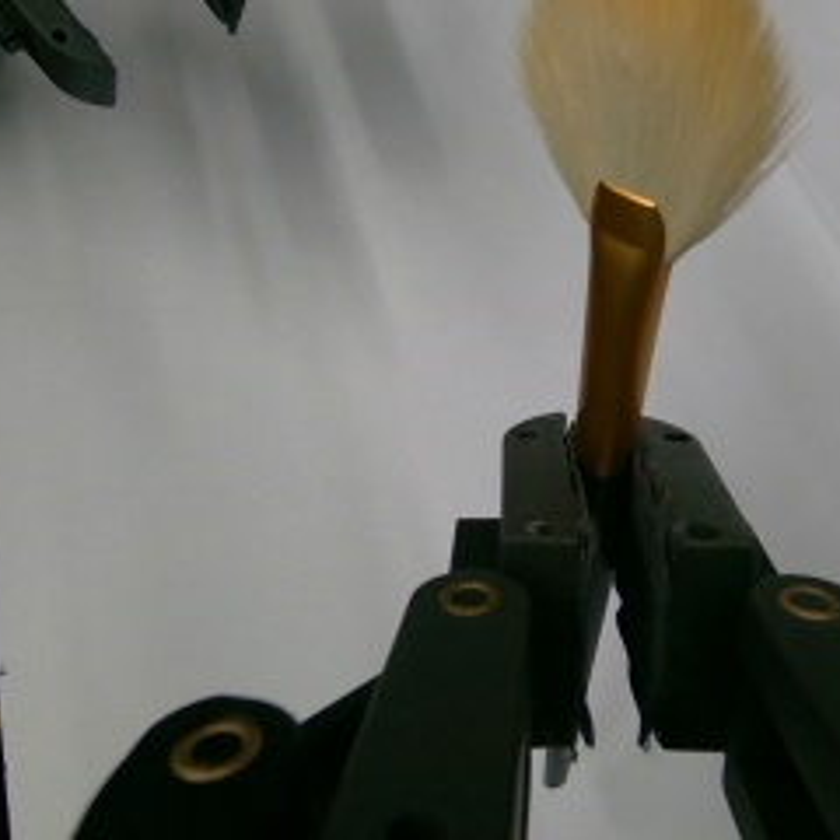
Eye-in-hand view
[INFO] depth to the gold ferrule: 3.2 inches
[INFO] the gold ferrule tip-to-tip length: 1.3 inches
